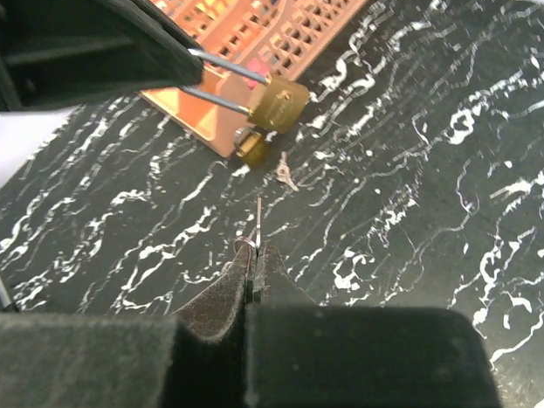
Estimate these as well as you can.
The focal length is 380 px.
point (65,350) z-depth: 1.2in
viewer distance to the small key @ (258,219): 17.3in
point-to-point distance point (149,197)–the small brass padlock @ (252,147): 6.7in
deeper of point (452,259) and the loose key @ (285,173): The loose key @ (285,173)
